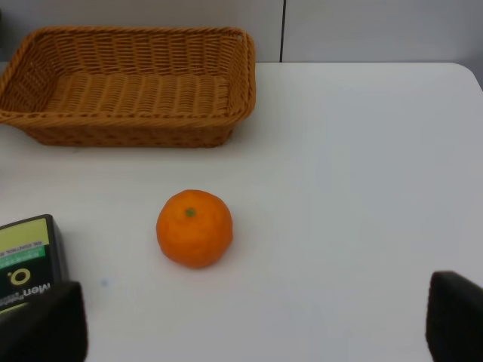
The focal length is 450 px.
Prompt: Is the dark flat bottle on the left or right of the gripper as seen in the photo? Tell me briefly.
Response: Left for the dark flat bottle.

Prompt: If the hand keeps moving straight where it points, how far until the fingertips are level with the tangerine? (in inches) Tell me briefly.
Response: Roughly 10 inches.

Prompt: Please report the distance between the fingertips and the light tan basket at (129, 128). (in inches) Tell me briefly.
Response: The fingertips are 17 inches from the light tan basket.

